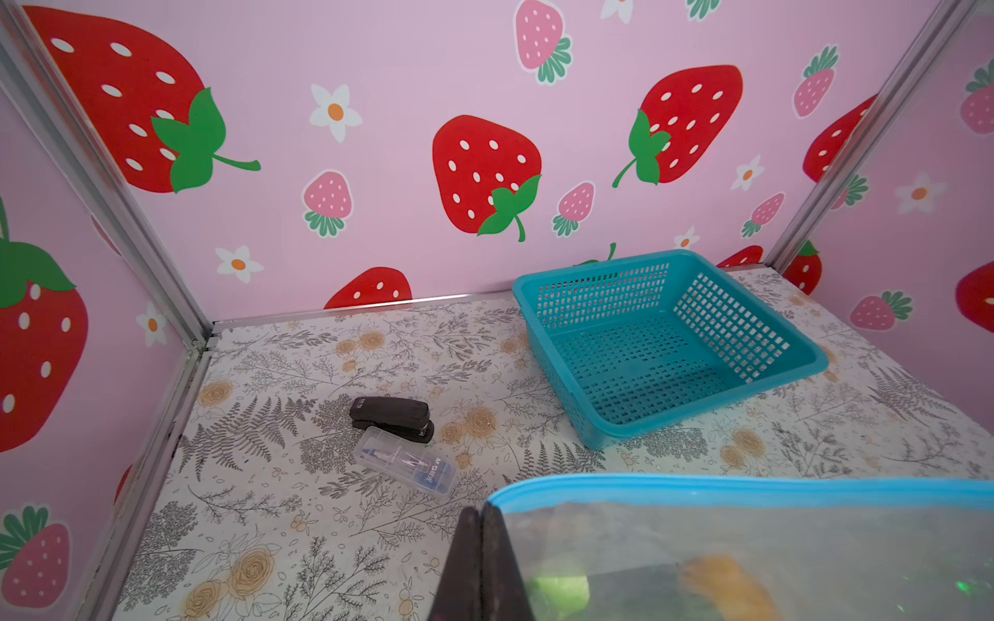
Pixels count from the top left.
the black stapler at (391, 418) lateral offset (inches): left by 4.2
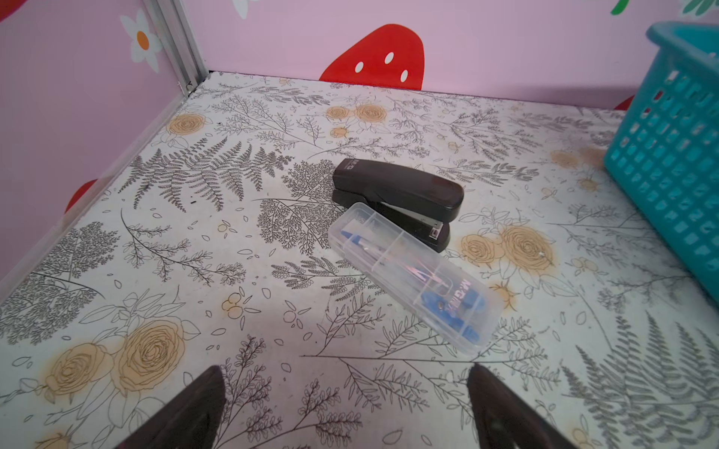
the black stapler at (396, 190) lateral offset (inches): right by 1.5
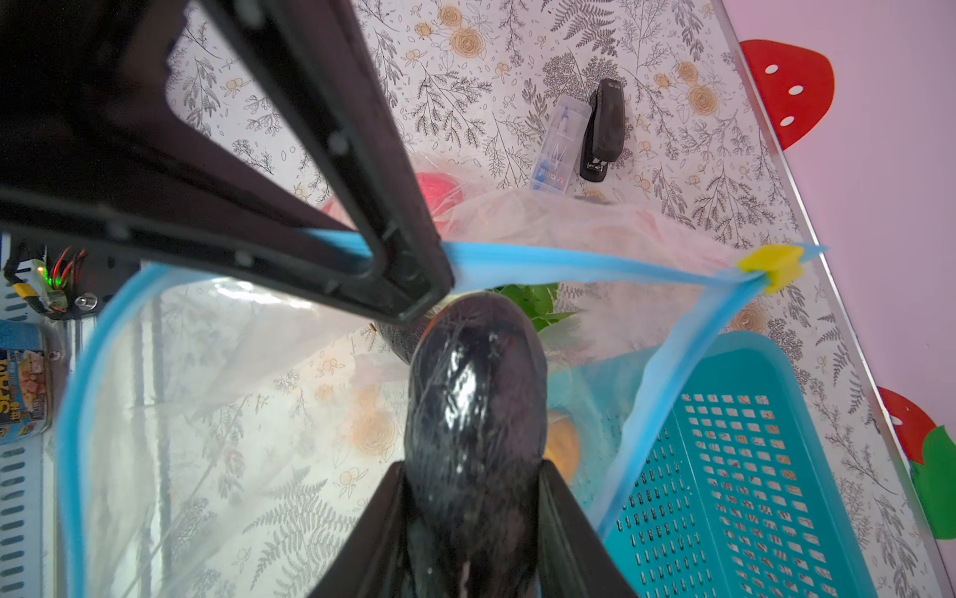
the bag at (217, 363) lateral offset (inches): left by 9.4
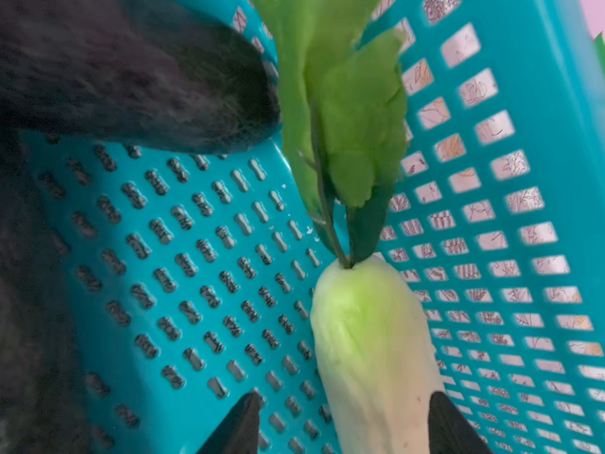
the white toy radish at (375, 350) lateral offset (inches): right by 0.5
